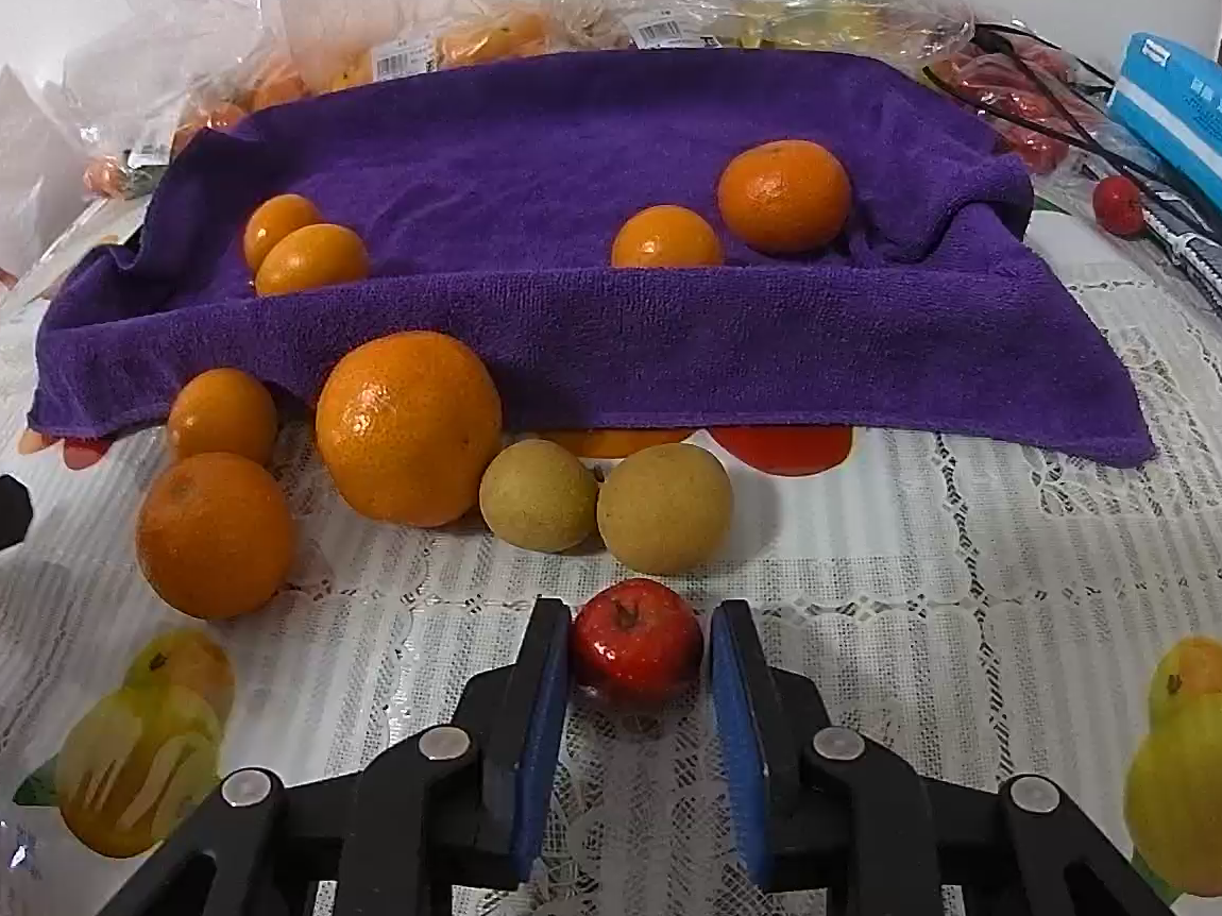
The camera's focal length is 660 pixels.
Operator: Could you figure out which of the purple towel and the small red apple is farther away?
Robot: purple towel
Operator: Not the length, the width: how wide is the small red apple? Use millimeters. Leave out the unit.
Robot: 23
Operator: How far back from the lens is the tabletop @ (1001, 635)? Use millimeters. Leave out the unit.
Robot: 120
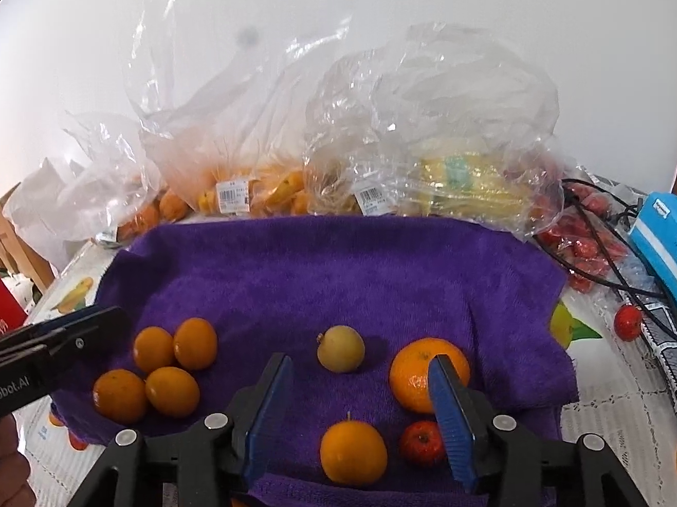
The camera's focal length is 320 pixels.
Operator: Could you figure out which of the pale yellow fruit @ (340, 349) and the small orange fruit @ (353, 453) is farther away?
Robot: pale yellow fruit
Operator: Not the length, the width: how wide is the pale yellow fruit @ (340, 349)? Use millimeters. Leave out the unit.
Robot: 28
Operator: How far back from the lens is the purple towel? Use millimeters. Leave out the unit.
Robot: 255
